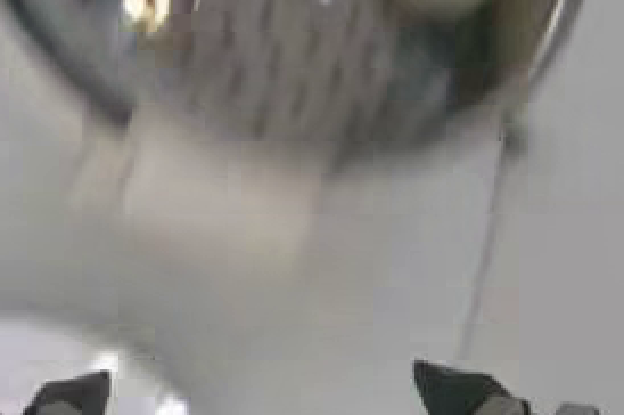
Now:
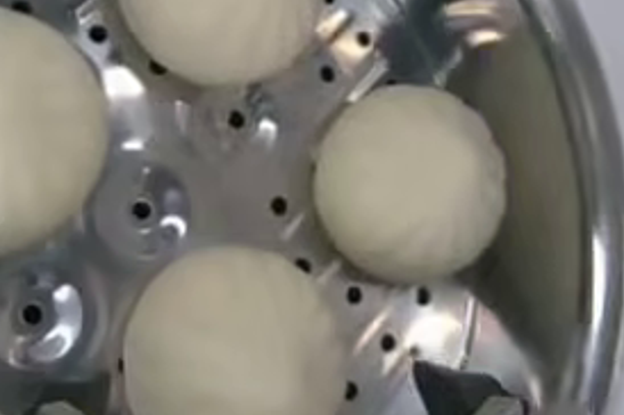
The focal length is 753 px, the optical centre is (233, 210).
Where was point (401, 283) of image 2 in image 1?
[421, 1]
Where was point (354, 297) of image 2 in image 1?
[384, 5]
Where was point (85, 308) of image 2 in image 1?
out of view
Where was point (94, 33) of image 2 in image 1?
out of view
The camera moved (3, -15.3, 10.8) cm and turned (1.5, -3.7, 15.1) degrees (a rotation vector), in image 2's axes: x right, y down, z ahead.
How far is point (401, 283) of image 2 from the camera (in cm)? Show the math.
Match in image 1: (421, 1)
Lens distortion: small
With the camera's turn undone = (421, 1) rotated by (-1.5, 3.7, -15.1) degrees = (412, -30)
Disparity in y = -30 - 283 = -313 px
Pixels from centre = -30 - 210 = -240 px
Depth = (focal length * move down - pixels from centre * move ahead) / disparity = (753 * (-15.3) - (-240) * 10.8) / (-313) = (-11520.9 - (-2592)) / (-313) = -8928.9 / (-313) = 28.5 cm
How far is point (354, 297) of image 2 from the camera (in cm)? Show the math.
Match in image 1: (384, 5)
Lens distortion: small
With the camera's turn undone = (384, 5) rotated by (-1.5, 3.7, -15.1) degrees = (377, -15)
Disparity in y = -15 - 297 = -312 px
Pixels from centre = -15 - 210 = -225 px
Depth = (focal length * move down - pixels from centre * move ahead) / disparity = (753 * (-15.3) - (-225) * 10.8) / (-312) = (-11520.9 - (-2430)) / (-312) = -9090.9 / (-312) = 29.1 cm
